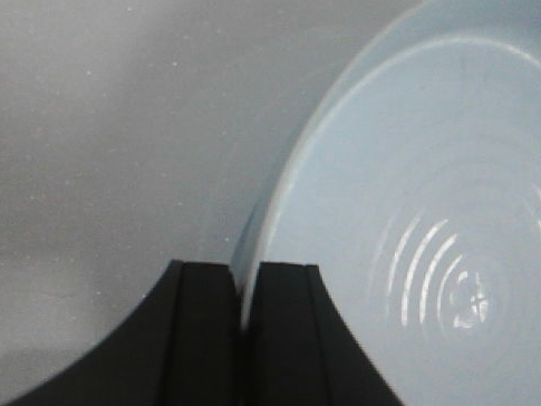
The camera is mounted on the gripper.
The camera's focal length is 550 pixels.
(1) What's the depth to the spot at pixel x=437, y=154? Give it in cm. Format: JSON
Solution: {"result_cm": 16.2}
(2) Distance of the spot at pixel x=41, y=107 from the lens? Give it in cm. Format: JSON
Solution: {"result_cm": 13.8}
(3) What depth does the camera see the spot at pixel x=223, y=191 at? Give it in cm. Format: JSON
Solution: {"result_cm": 16.3}
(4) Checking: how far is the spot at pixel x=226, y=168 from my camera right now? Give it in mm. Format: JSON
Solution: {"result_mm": 162}
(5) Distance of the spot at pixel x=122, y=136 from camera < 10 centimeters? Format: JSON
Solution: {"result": false}
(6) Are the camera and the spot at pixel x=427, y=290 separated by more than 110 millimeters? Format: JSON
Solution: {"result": true}
